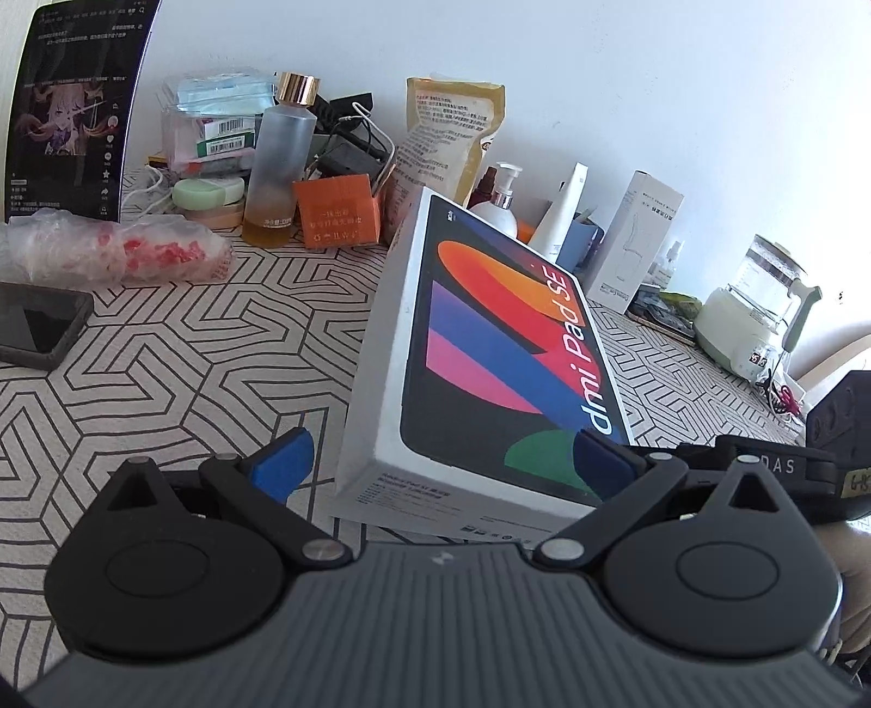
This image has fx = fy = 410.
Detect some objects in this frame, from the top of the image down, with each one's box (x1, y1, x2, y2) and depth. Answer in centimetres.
1. frosted bottle: [242, 72, 320, 248]; 33.5 cm
2. beige snack pouch: [383, 78, 505, 243]; 41.9 cm
3. white pump bottle: [470, 162, 522, 239]; 51.0 cm
4. white squeeze tube: [529, 163, 588, 263]; 51.8 cm
5. white cardboard box: [583, 172, 683, 314]; 52.5 cm
6. orange box: [293, 175, 382, 249]; 39.6 cm
7. orange box: [517, 220, 535, 245]; 54.7 cm
8. white blender: [694, 235, 822, 383]; 52.9 cm

